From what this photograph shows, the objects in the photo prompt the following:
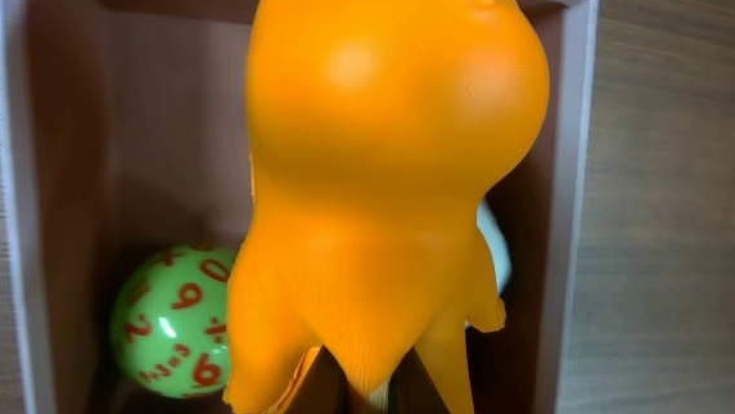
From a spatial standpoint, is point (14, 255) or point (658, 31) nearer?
point (14, 255)

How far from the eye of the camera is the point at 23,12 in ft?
0.377

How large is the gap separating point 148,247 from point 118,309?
5.1cm

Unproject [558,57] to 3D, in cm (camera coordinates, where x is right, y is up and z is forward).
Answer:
(7.9, 6.2, 17.0)

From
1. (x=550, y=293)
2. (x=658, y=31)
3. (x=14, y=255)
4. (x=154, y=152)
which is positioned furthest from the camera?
(x=658, y=31)

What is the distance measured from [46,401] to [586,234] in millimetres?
300

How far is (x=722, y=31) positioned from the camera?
299mm

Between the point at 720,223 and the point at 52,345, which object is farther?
the point at 720,223

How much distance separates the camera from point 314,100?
0.072m

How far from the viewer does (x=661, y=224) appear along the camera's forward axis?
0.306 m

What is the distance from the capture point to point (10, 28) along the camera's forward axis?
0.112 metres

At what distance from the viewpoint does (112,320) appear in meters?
0.165

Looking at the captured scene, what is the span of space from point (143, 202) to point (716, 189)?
1.305 ft

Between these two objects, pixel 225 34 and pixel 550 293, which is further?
pixel 225 34

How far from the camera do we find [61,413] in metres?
0.134

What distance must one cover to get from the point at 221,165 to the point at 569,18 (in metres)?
0.172

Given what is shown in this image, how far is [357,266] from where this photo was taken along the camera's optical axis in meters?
0.077

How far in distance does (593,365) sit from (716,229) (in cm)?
14.9

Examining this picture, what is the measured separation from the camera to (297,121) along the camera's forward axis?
74 millimetres

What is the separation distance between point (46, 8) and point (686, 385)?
1.533 ft

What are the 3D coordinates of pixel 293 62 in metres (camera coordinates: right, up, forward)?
(-0.013, 0.025, 0.072)

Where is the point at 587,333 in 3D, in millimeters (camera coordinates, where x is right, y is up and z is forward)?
(160, -92, 299)

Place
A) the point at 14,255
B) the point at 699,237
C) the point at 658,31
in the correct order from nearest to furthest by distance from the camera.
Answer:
the point at 14,255 → the point at 658,31 → the point at 699,237
